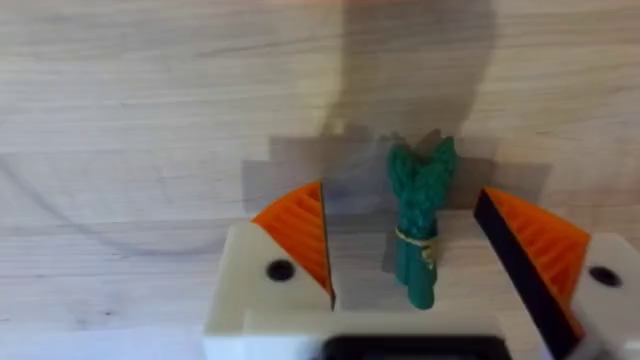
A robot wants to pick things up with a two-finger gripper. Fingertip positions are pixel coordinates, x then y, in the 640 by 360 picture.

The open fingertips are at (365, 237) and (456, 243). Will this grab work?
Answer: Yes

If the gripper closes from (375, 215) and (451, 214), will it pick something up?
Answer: Yes

